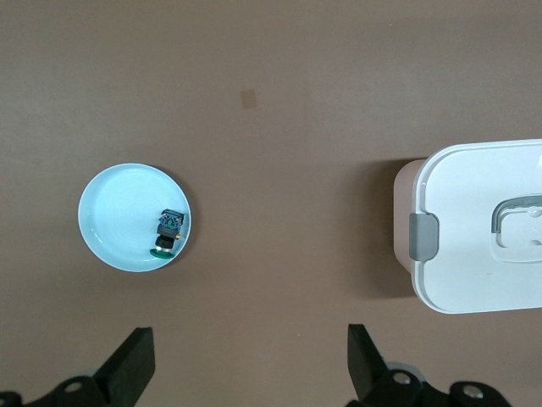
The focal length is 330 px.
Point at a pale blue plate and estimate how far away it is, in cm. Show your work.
Location: (123, 203)
Endpoints: (78, 217), (190, 217)
Apparent size = 190 - 78 = 112 px
Physical size: about 18.6 cm
Distance from the camera = focal length * physical size / apparent size = 330 * 18.6 / 112 = 54.8 cm
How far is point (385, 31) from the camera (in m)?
0.541
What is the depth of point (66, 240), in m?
0.566
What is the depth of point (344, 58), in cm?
54.4
